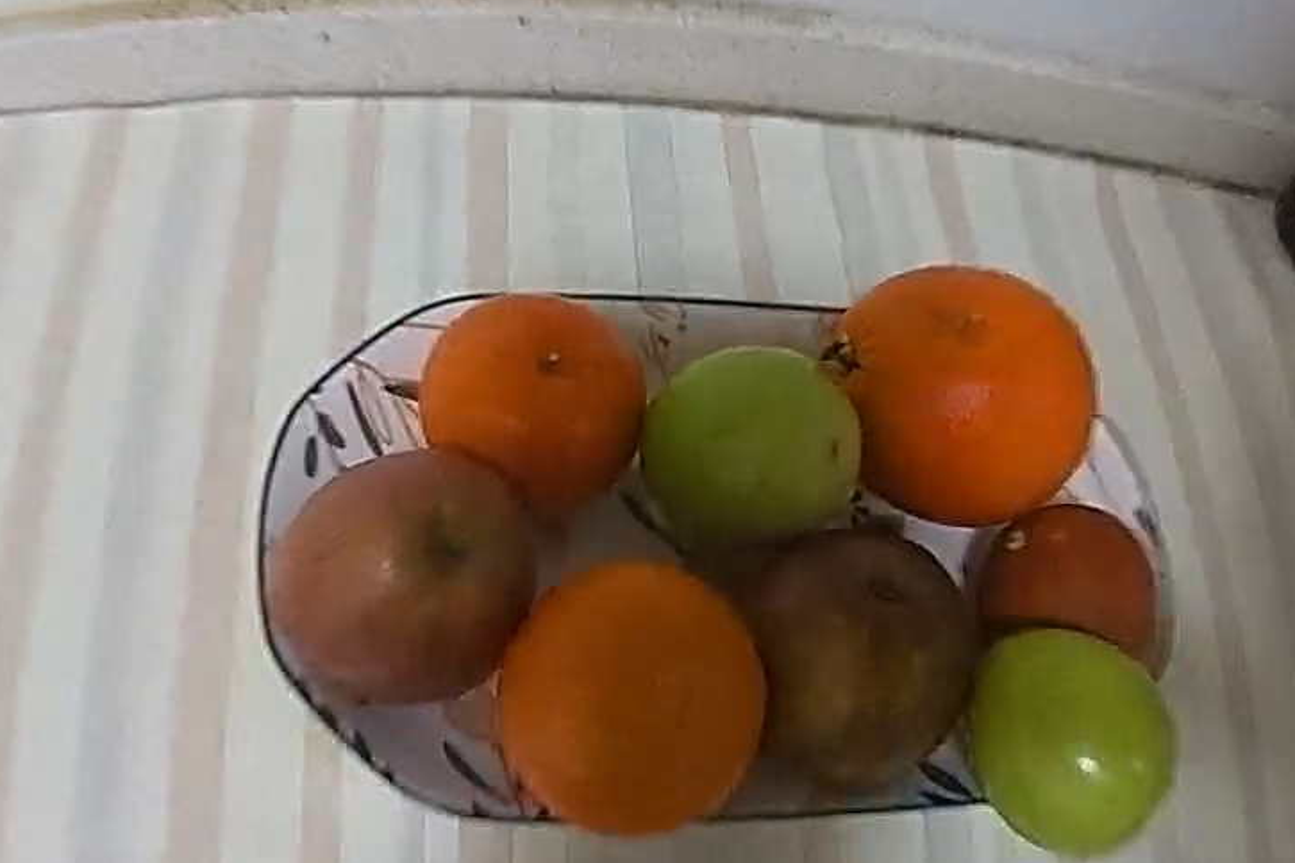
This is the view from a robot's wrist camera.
Query: The green apple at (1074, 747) stays where it is. Does the large orange at (627, 699) need to be moved left or right to reach it?
Result: right
Query: Is the width of the large orange at (627, 699) small enough for fingers that open to 6 inches? Return a boolean.
Result: True
